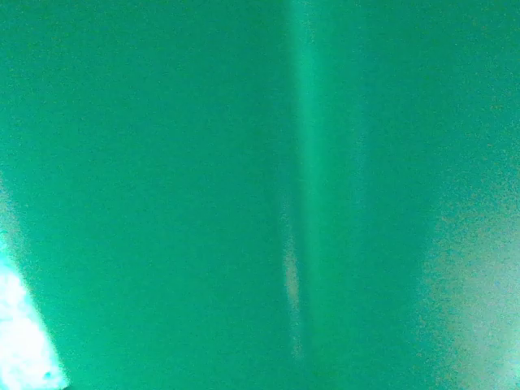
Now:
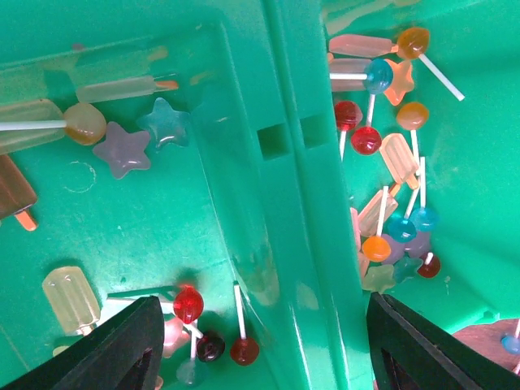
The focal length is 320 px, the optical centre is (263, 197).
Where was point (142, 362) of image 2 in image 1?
on the gripper
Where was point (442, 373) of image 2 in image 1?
on the gripper
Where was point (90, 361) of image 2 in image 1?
on the gripper
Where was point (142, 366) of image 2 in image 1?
on the gripper
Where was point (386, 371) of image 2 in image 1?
on the gripper
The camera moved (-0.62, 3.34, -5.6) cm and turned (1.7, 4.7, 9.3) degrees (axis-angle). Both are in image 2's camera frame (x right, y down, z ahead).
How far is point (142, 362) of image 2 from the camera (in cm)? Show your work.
In image 1: it moves with the camera, so can't triangulate
Depth by eye ~ 8.2 cm
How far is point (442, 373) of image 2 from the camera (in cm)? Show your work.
In image 1: it moves with the camera, so can't triangulate
Depth by eye ~ 5.6 cm
